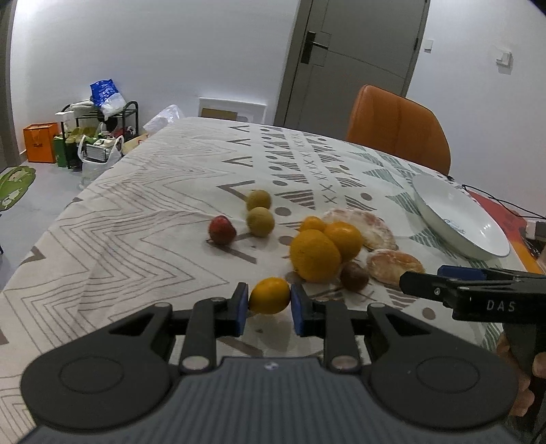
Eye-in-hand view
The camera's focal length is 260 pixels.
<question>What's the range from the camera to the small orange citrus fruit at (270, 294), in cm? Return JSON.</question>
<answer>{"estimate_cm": 13}</answer>
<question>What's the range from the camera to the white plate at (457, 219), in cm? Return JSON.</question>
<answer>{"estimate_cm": 36}</answer>
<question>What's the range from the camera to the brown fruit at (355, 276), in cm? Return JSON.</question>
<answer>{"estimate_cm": 20}</answer>
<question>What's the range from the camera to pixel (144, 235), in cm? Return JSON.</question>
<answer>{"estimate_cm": 20}</answer>
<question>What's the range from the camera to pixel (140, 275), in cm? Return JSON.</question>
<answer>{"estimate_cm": 17}</answer>
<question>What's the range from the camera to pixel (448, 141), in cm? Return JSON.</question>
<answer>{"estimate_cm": 109}</answer>
